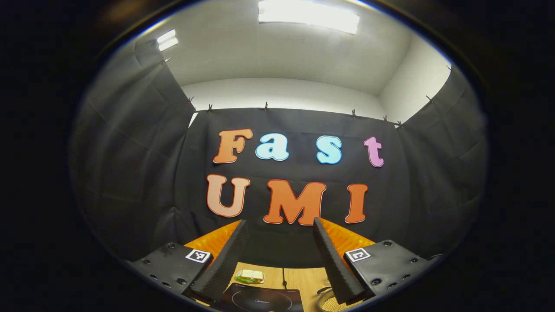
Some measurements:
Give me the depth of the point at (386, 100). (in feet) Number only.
6.1
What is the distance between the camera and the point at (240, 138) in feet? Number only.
3.1
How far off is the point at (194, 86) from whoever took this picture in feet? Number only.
7.4
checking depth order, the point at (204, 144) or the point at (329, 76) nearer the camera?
point at (204, 144)
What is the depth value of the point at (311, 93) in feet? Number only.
7.0
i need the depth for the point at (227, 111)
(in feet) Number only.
3.5
